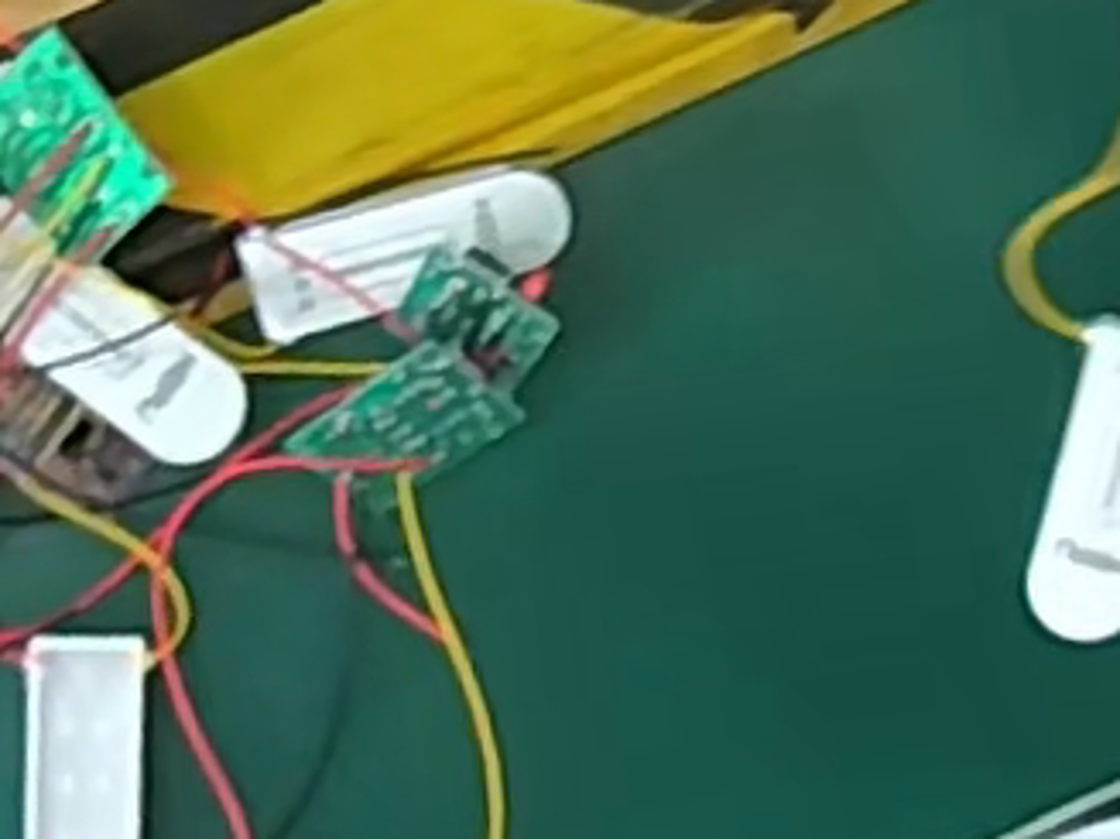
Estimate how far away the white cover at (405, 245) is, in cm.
35.9
